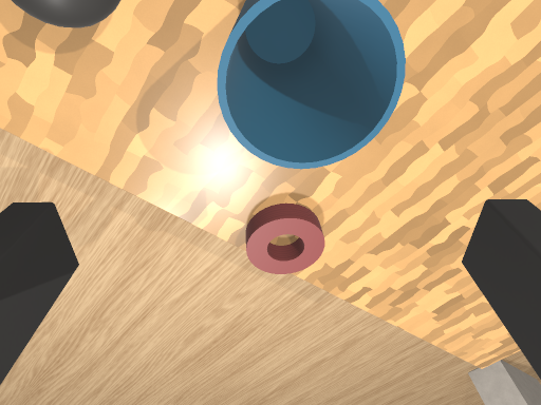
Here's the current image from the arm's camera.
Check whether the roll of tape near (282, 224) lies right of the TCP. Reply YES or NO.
YES.
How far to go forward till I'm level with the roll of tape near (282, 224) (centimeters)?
Something like 15.8 centimeters.
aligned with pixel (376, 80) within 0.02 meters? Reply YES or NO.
NO.
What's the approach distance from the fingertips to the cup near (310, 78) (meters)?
Something like 0.132 meters.
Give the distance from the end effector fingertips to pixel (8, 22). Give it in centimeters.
Around 21.1 centimeters to pixel (8, 22).
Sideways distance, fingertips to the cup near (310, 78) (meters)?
Probably 0.022 meters right.
